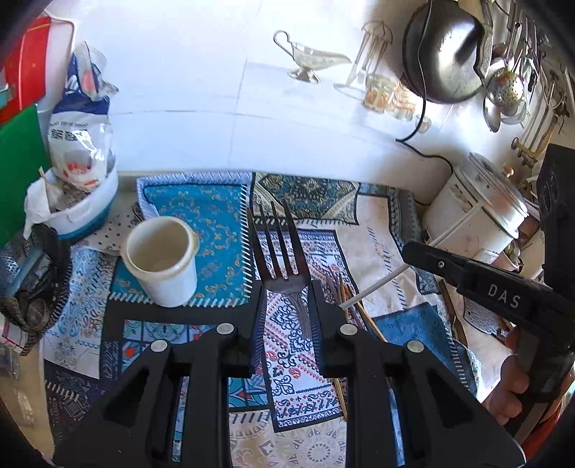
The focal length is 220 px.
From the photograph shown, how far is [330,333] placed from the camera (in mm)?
78

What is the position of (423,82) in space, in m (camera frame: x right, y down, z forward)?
(0.229, -0.253, 0.257)

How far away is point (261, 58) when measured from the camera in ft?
0.857

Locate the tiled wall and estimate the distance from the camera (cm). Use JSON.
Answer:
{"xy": [216, 90], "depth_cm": 28.9}

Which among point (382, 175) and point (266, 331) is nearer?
point (266, 331)

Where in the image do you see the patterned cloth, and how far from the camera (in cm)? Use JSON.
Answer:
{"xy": [223, 223], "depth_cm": 38.7}

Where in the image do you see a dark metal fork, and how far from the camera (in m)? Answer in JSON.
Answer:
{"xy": [286, 283], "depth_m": 0.120}

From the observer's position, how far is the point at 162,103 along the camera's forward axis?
0.914ft

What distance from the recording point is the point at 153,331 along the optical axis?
0.230m

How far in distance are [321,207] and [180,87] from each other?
1.223ft

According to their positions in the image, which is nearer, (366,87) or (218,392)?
(218,392)

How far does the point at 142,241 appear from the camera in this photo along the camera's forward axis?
0.228m

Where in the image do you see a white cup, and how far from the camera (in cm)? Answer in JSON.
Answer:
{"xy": [162, 263], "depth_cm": 25.3}

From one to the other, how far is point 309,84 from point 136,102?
0.299 meters

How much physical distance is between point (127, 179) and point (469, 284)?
51.0cm

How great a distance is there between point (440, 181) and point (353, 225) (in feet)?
1.059

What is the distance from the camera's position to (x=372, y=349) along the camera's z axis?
0.065 meters

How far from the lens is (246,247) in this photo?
0.365 metres

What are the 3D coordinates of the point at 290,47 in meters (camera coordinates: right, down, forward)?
(0.003, -0.284, 0.252)

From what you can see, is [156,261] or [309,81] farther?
[309,81]

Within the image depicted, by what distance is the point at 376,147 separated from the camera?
417 mm
